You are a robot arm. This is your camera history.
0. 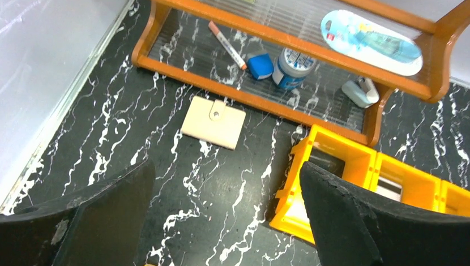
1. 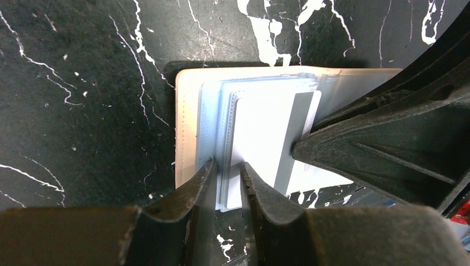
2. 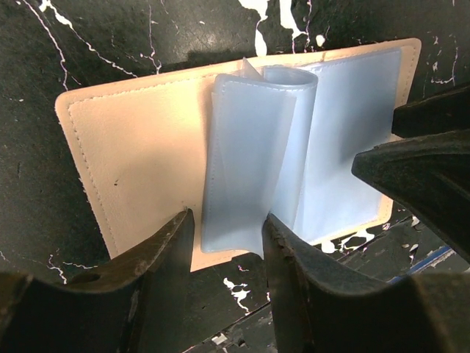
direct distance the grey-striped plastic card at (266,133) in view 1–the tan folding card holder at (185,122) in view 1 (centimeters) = 4.9
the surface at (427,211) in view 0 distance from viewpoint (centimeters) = 7.7
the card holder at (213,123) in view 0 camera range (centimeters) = 45.1
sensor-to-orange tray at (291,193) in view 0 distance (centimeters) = 37.5
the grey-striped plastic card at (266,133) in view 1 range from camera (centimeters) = 14.6
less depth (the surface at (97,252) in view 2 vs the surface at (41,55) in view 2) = surface at (41,55) in view 2
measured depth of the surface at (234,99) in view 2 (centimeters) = 11.7
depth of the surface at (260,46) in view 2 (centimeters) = 12.4
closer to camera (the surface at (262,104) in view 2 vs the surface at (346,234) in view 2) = surface at (262,104) in view 2
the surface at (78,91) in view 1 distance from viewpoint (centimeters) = 10.6
